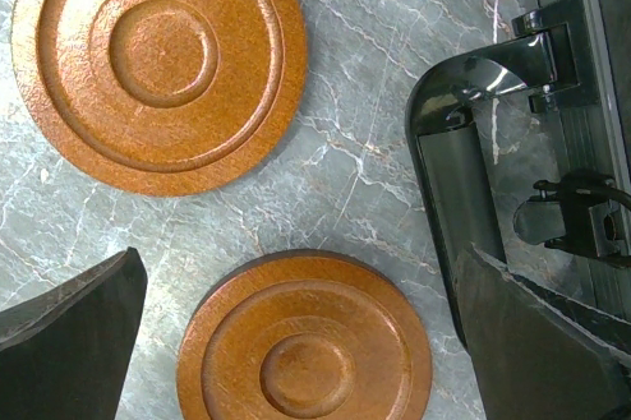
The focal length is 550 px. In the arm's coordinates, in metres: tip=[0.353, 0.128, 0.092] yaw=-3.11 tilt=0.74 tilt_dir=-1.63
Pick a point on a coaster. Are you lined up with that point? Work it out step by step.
Coaster: at (305, 356)
Where the gripper would land if it went straight down: (285, 209)
Offset right in the picture: about 0.009 m
Offset up in the picture: about -0.064 m
Picture right, in the arm's axes = (cos(yaw), sin(yaw)) = (cos(-3.11), sin(-3.11)) = (-1.000, -0.032)
Picture up, in the arm's axes = (-sin(yaw), cos(yaw)) = (0.032, -1.000)
Move = offset right * picture right + offset up * picture up = 0.009 * (-1.000, -0.032) + (-0.064) * (0.032, -1.000) = (-0.011, 0.064) m
Goal = tip + move = (0.353, 0.128) + (-0.011, 0.064) = (0.342, 0.192) m
Distance to move = sqrt((-0.011)^2 + 0.064^2) = 0.065 m
Lined up (within 0.02 m)? 0.065 >= 0.02, so no
